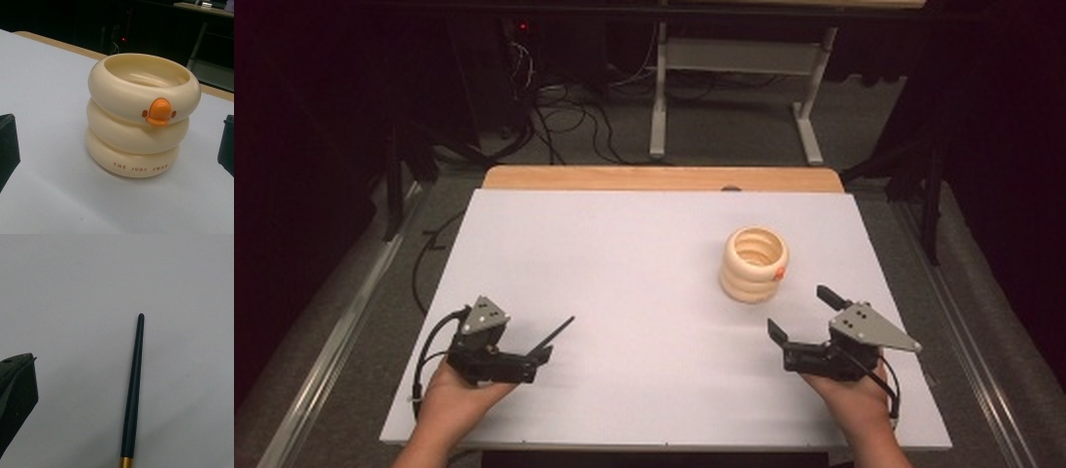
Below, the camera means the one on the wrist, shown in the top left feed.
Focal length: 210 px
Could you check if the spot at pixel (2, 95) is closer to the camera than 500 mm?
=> yes
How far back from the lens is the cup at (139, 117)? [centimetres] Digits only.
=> 16.5
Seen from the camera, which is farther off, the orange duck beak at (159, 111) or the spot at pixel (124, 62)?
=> spot at pixel (124, 62)
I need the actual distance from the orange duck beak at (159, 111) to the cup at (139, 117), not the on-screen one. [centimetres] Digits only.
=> 1.6
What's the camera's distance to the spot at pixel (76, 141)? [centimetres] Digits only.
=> 24.9
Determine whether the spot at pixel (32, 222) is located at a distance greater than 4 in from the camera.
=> yes
